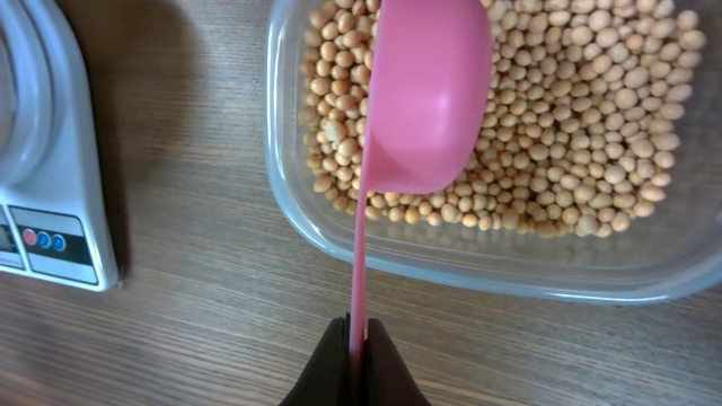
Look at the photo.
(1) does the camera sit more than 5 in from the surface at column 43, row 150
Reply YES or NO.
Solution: YES.
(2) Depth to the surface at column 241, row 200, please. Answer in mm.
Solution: Estimated at 232 mm.
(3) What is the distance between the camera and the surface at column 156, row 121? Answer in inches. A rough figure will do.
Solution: I'd estimate 9 in.
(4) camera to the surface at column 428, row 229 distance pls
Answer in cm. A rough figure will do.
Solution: Depth: 15 cm.
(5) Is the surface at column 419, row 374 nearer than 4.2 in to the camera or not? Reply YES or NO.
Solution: NO.
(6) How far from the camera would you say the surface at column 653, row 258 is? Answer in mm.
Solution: About 120 mm from the camera.
